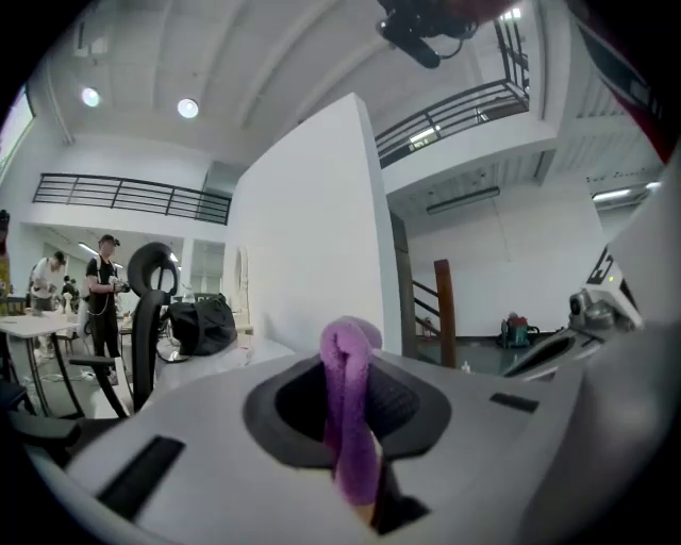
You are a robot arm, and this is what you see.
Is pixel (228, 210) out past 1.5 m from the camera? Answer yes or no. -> Yes
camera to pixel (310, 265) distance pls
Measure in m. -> Roughly 0.652 m
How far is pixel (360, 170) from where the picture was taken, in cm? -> Roughly 48.8 cm
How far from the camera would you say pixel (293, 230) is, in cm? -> Roughly 77.8 cm
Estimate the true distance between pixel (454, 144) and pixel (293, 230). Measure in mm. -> Roughly 2090 mm
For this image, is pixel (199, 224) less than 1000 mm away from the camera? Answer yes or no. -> No
